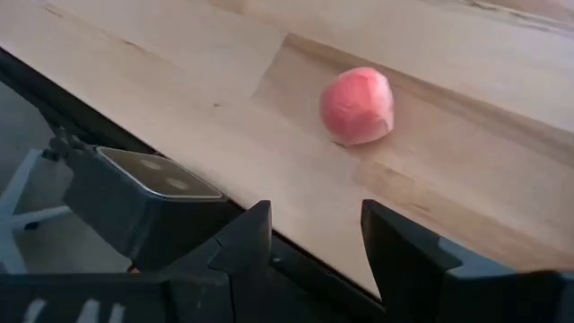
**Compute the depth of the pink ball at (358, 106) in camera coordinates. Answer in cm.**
11 centimetres.

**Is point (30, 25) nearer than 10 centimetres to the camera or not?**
No.

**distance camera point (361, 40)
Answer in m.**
0.15 metres.

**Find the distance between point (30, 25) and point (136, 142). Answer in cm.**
17 centimetres.

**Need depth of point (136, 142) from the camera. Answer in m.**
0.18 metres.

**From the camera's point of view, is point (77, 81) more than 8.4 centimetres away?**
Yes.

